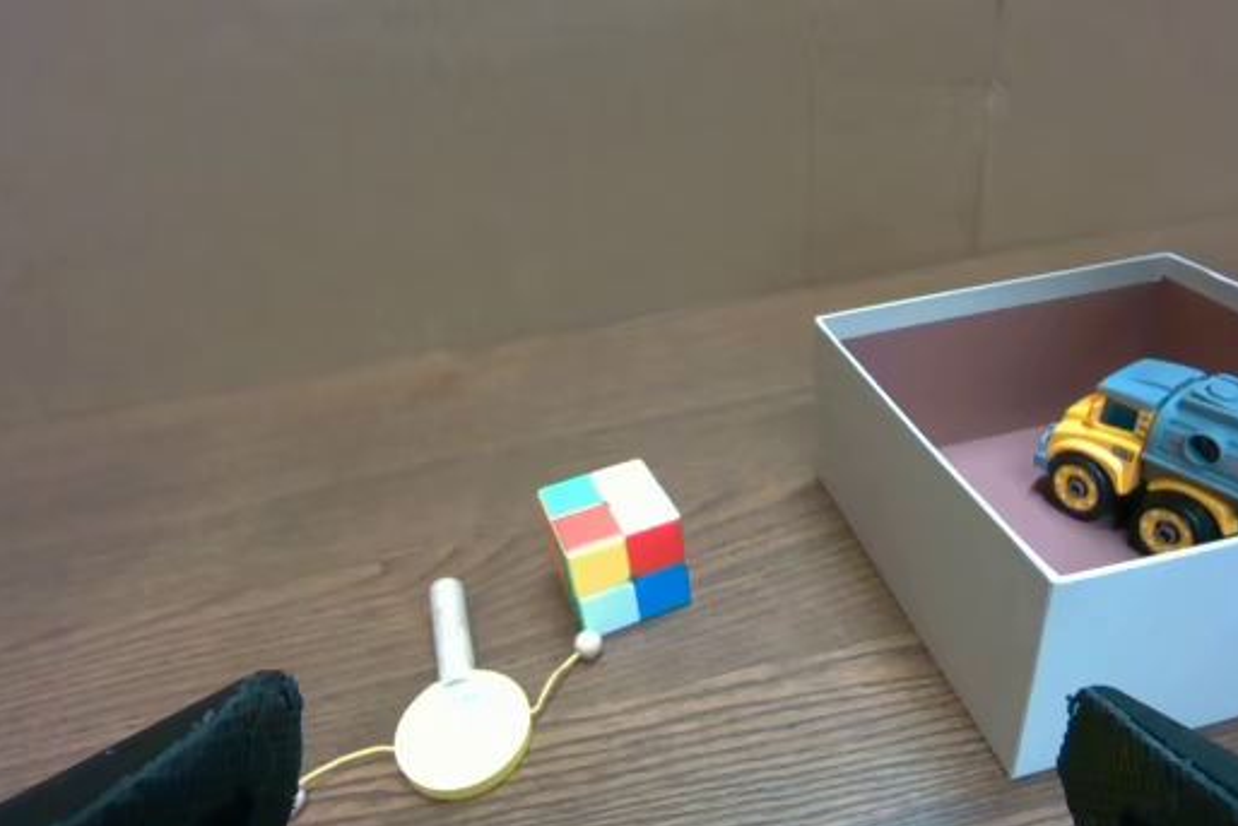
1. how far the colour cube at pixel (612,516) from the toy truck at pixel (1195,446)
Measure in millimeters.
Roughly 240 millimeters in a straight line.
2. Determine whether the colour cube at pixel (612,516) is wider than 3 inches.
No
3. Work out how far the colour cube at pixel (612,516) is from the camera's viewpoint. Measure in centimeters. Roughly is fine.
Close to 32 centimeters.
